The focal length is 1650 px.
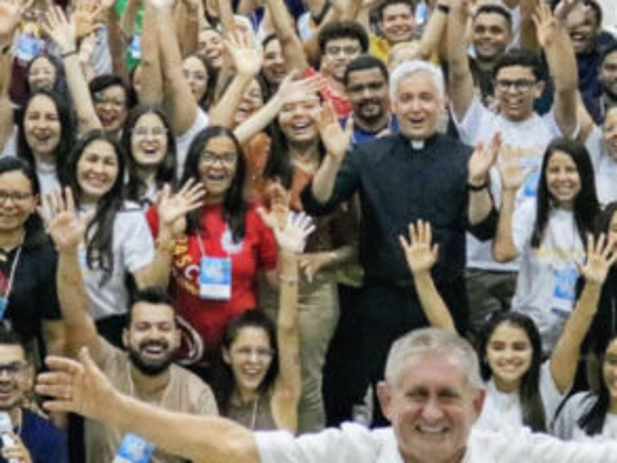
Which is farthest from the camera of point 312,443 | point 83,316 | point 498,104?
point 498,104

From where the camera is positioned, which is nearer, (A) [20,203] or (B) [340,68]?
(A) [20,203]

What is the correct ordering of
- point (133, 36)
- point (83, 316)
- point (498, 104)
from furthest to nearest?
point (133, 36) → point (498, 104) → point (83, 316)

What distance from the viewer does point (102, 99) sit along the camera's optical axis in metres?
5.91

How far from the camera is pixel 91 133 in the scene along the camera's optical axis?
5133mm

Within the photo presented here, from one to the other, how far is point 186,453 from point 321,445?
0.26 meters

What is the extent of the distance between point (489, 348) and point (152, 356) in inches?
37.8

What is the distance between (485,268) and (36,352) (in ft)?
4.92

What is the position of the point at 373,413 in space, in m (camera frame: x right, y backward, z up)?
(0.22, -5.47, -0.61)

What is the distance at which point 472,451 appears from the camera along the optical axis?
274cm

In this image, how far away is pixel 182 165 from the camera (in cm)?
576

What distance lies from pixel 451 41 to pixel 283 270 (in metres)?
1.66

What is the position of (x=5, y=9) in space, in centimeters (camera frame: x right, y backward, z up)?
(-106, -575, 78)

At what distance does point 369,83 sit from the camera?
563cm

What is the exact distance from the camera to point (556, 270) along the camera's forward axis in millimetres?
5067

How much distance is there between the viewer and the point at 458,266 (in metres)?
5.26

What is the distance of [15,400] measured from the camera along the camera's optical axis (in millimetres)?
4451

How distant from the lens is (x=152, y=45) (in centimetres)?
599

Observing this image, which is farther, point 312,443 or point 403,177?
point 403,177

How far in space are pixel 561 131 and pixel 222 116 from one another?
1.26 metres

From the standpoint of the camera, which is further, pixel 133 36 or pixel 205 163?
pixel 133 36

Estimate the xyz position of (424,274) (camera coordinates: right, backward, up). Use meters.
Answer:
(0.34, -4.83, -0.13)

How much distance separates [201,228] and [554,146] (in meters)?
1.13
